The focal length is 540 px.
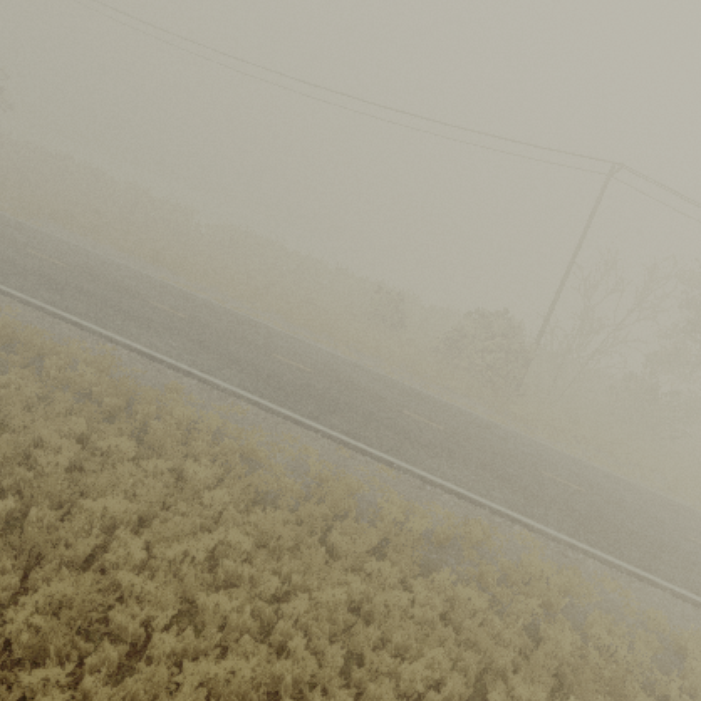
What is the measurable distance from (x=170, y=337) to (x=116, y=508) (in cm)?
907

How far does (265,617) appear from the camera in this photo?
8771mm

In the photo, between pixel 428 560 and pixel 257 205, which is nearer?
pixel 428 560

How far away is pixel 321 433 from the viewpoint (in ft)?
49.7

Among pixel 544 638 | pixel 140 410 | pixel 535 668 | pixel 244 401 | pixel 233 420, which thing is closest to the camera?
pixel 535 668

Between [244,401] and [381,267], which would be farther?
[381,267]

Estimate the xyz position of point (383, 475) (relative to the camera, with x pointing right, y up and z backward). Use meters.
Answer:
(0.93, -3.25, -14.23)

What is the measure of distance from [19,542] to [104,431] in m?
3.90

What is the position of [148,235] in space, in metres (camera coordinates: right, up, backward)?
(-11.22, 6.56, -31.42)

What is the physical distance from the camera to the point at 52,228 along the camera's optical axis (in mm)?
26326

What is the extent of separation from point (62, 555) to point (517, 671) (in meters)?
7.67

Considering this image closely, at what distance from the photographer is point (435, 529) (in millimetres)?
12591

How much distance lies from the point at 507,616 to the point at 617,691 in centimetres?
222

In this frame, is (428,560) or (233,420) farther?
(233,420)

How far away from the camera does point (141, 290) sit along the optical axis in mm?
21084

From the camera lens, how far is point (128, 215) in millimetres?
34505

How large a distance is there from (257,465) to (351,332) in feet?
42.8

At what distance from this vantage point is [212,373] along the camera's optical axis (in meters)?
16.3

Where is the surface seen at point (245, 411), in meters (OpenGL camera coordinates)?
(-2.76, -1.64, -15.10)

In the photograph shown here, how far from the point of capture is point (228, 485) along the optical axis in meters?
11.2

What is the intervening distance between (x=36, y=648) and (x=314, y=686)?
3624mm

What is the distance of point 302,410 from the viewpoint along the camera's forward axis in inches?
628

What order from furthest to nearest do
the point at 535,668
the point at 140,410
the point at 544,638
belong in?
the point at 140,410, the point at 544,638, the point at 535,668
